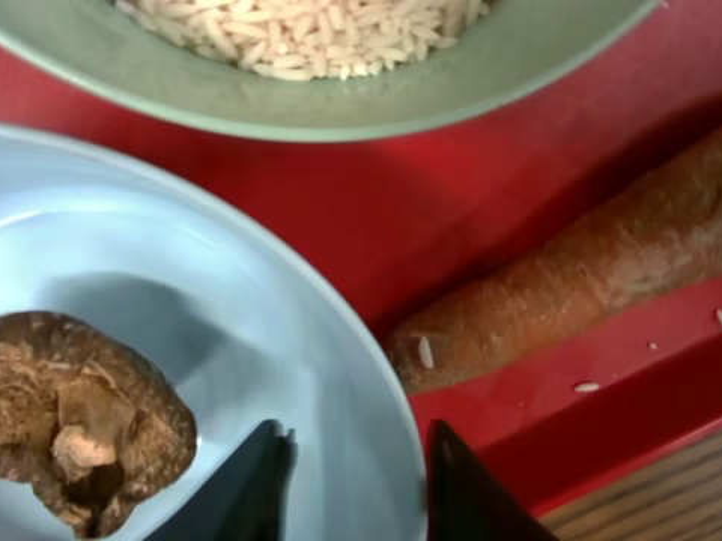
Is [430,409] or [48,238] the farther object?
[430,409]

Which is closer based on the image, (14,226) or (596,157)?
(14,226)

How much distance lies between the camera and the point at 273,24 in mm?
88

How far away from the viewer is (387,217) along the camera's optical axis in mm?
111

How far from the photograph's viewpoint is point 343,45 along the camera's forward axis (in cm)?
8.9

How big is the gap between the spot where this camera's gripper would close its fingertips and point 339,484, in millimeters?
11

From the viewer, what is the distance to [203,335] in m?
0.106

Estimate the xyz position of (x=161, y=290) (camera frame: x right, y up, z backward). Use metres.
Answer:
(-0.042, -0.004, -0.101)

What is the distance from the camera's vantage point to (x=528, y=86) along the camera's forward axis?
61 mm

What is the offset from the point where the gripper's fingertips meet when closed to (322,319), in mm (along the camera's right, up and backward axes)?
(-6, 25, 0)

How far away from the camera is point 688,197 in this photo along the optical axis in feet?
0.319

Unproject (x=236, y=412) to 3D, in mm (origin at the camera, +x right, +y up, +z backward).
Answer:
(-28, -32, -111)

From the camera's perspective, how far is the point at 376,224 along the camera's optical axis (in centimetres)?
11.1

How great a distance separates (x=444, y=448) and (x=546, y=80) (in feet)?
0.184

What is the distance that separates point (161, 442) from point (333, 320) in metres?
0.036

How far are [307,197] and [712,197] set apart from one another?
82mm

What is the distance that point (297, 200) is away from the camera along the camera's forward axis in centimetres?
10.6

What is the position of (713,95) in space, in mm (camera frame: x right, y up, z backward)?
(84, 42, -116)

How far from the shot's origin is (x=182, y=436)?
83mm

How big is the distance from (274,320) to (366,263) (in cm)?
2.5

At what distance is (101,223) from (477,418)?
0.102m

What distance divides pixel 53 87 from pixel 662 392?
162 millimetres

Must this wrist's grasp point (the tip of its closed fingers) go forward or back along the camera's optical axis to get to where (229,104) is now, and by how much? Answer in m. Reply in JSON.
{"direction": "back", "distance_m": 0.030}

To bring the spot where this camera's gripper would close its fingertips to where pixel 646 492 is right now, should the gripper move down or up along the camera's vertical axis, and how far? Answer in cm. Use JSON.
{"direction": "down", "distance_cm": 3.6}

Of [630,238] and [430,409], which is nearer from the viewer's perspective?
[630,238]
